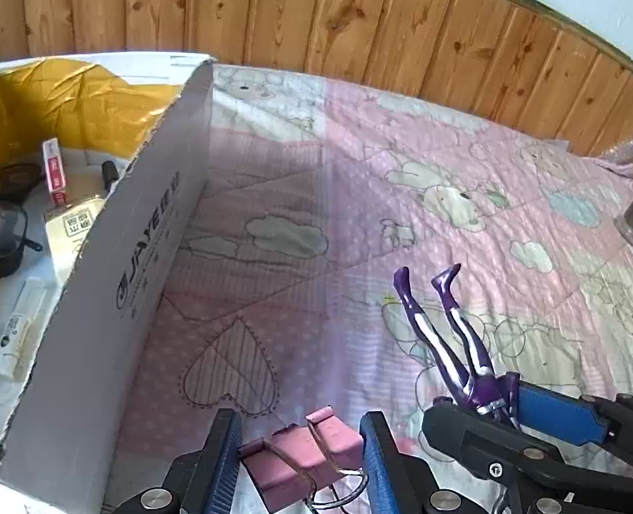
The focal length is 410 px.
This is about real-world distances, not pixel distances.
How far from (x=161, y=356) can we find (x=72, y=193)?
7.53 inches

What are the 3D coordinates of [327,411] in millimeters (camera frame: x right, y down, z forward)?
(4, 49, 123)

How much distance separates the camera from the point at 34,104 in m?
0.301

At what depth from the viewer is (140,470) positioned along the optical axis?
0.614ft

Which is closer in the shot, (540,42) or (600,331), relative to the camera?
(600,331)

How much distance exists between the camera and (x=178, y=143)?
23.8 cm

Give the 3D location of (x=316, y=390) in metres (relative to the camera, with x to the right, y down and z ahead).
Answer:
(0.000, 0.082, 0.243)

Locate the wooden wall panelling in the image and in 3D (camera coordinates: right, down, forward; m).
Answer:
[304,2], at (-0.012, -0.360, 0.498)

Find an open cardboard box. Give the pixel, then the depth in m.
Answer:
(118, 301), 0.173 m

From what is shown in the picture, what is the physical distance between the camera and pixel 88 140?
0.337m

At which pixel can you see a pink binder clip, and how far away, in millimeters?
(301, 464), 106 millimeters

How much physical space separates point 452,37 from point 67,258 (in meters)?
0.572

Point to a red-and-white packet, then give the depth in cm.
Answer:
[54, 178], 28.0 cm

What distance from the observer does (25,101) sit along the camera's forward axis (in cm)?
29.6

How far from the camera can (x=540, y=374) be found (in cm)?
28.5

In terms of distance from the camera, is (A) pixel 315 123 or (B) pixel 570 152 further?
(B) pixel 570 152

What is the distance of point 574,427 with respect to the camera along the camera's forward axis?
137 mm

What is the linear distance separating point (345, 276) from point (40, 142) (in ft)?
1.057

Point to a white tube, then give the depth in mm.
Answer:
(18, 328), 219 mm

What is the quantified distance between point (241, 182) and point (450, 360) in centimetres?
27.2

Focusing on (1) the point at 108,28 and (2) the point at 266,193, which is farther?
(1) the point at 108,28

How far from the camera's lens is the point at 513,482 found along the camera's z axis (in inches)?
3.84
